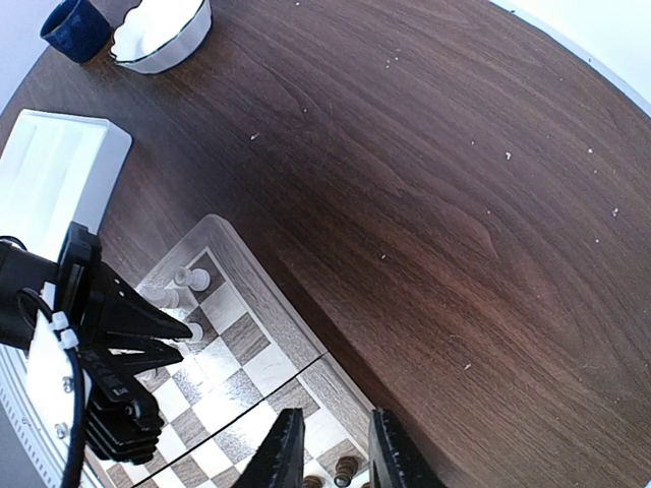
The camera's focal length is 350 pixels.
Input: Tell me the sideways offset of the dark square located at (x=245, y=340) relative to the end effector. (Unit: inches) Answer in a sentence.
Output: Laterally, the dark square located at (x=245, y=340) lies away from the gripper tips by 2.6 inches left.
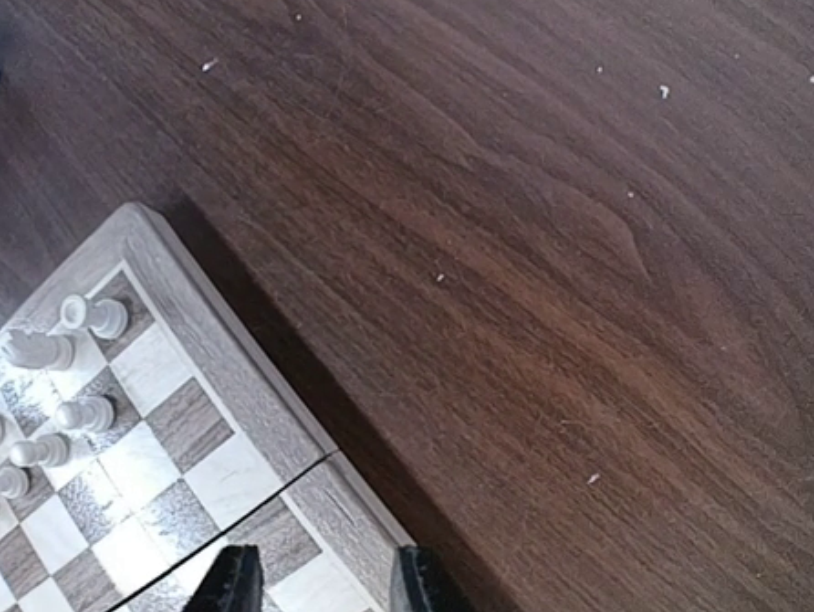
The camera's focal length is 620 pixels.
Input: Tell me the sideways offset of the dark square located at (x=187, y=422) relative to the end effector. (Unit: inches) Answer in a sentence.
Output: Laterally, the dark square located at (x=187, y=422) lies away from the gripper tips by 2.2 inches left.
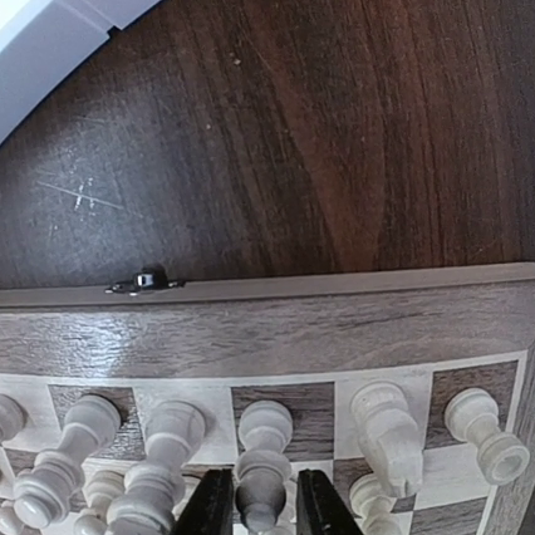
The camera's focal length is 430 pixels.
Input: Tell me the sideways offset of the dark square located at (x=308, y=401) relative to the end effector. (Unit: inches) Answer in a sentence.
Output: Laterally, the dark square located at (x=308, y=401) lies away from the gripper tips by 0.5 inches right.
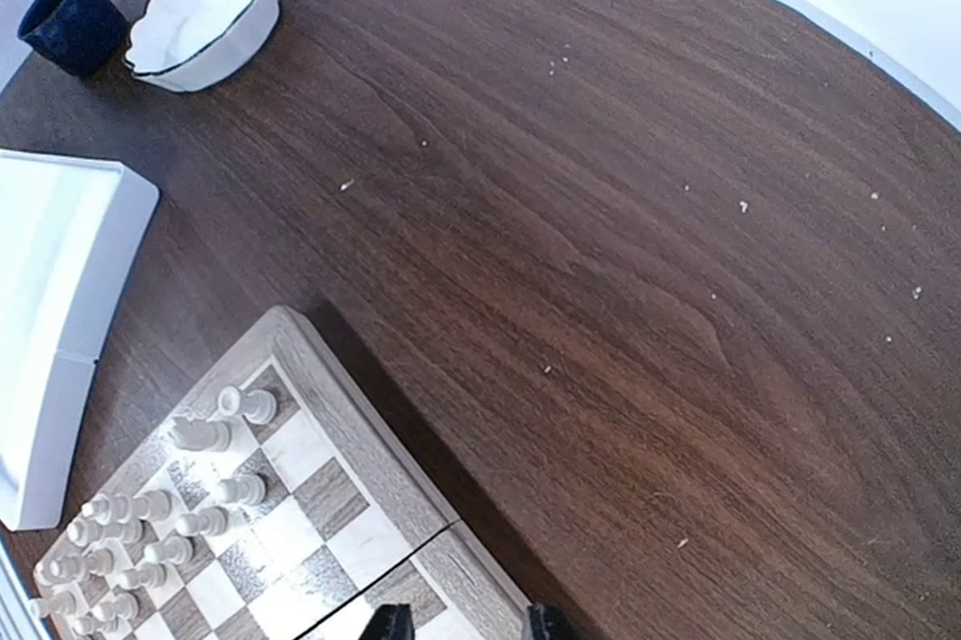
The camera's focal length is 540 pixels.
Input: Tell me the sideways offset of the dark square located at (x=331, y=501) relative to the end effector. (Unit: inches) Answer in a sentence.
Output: Laterally, the dark square located at (x=331, y=501) lies away from the gripper tips by 2.4 inches left.
